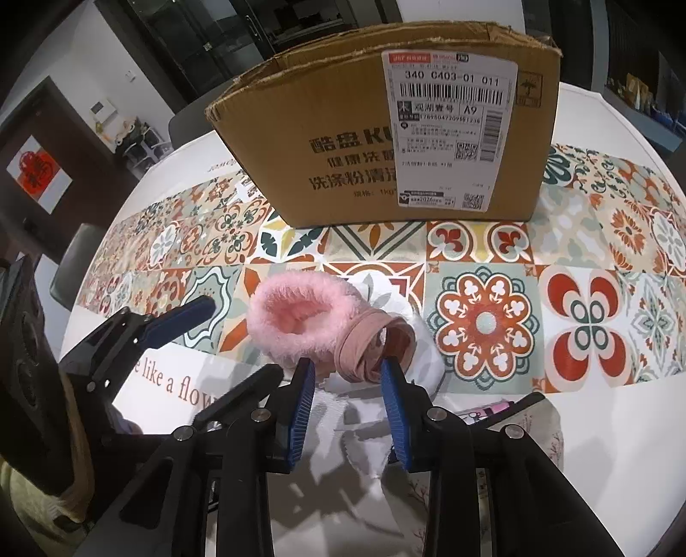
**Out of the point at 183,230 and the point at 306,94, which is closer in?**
point at 306,94

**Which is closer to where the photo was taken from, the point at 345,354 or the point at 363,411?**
point at 345,354

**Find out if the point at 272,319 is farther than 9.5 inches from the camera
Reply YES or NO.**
NO.

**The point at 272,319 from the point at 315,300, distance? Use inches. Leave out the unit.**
1.2

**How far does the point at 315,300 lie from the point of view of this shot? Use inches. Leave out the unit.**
6.3

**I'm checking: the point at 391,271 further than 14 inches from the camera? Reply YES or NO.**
NO.

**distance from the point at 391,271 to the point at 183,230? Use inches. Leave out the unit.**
13.3

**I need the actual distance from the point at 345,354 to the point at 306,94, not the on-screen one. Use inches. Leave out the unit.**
5.9

